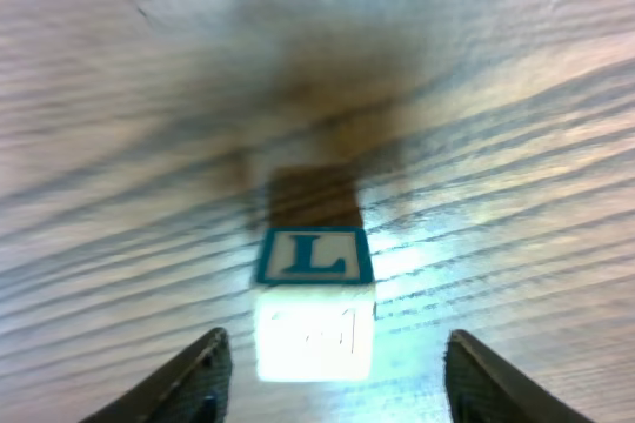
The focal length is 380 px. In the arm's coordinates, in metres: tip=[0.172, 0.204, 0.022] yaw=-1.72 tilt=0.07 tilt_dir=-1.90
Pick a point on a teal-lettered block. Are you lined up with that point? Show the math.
Teal-lettered block: pixel (312, 254)
Where the gripper would land: (335, 346)
Gap right in the picture ~ -0.005 m
Gap up in the picture ~ 0.018 m
Picture right, in the arm's axes = (cos(yaw), sin(yaw)) = (cos(-1.72), sin(-1.72)) = (-0.149, -0.989)
Picture up, in the arm's axes = (-sin(yaw), cos(yaw)) = (0.989, -0.149)
Move = gap right * picture right + gap up * picture up = -0.005 * (-0.149, -0.989) + 0.018 * (0.989, -0.149) = (0.019, 0.002) m
Goal = tip + move = (0.172, 0.204) + (0.019, 0.002) = (0.191, 0.206) m
Length of the move = sqrt(0.019**2 + 0.002**2) = 0.019 m
Lined up (within 0.02 m)? 0.019 < 0.02, so yes
